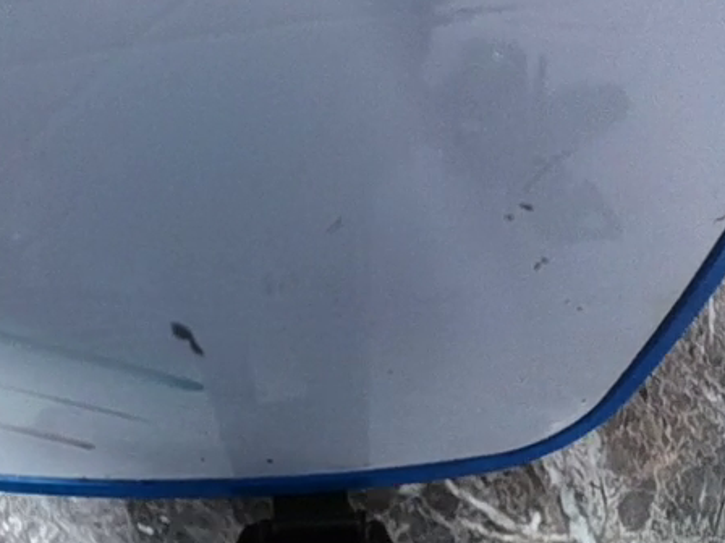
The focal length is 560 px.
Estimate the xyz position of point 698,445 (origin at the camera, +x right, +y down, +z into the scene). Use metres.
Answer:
(0.110, 0.056, 0.152)

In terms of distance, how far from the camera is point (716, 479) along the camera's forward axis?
0.156m

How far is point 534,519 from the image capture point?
134 millimetres

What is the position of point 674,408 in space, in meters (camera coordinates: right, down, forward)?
(0.095, 0.041, 0.148)

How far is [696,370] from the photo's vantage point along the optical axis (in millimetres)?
151

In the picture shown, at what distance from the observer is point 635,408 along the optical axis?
0.471ft

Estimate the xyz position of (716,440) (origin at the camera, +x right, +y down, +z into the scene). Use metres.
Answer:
(0.119, 0.056, 0.155)

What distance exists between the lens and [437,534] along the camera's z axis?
0.126 meters

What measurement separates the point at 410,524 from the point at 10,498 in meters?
0.092

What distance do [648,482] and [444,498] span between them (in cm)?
7.0

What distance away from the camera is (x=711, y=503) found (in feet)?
0.511

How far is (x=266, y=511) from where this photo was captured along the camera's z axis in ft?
0.371

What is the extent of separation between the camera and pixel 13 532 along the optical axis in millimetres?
97

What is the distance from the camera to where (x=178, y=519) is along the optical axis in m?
0.108

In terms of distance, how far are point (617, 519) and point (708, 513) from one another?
0.048 meters
